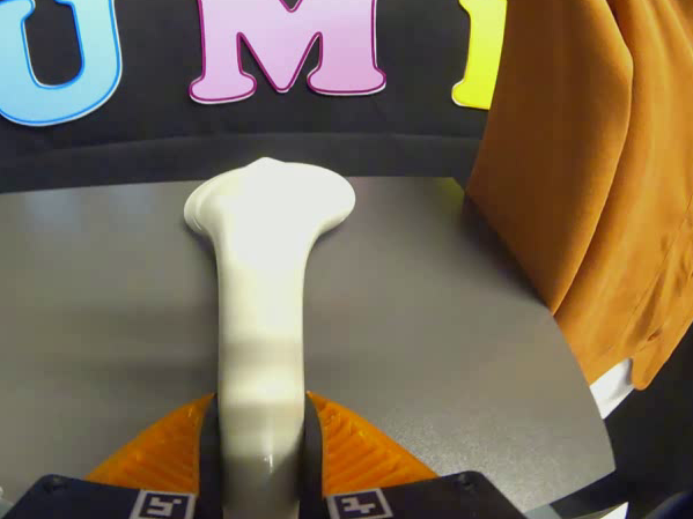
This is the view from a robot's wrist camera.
the spot at pixel column 362, row 401 or the spot at pixel column 271, row 452 in front = spot at pixel column 271, row 452
the spot at pixel column 489, row 225 or the grey table @ column 37, row 317 in front = grey table @ column 37, row 317
the spot at pixel column 311, row 271 or the spot at pixel column 32, row 402 in front = spot at pixel column 32, row 402
the spot at pixel column 445, row 456 or the spot at pixel column 157, row 360 in front = spot at pixel column 445, row 456
